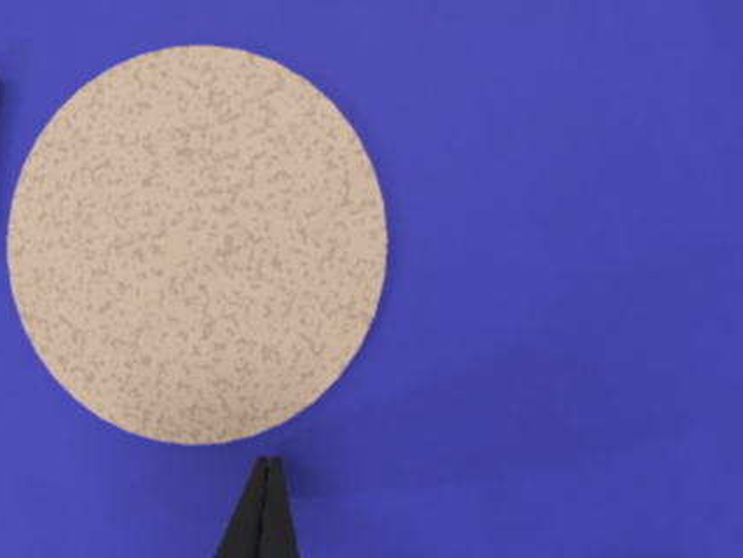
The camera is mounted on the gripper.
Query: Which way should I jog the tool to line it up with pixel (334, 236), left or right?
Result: right
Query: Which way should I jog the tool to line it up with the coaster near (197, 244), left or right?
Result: left
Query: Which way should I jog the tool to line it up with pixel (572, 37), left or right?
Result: right
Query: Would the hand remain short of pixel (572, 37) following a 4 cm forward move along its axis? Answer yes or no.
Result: no
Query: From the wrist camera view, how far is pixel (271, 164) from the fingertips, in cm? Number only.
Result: 7.5
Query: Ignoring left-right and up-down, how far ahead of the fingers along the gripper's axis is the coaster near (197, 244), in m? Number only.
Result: 0.012
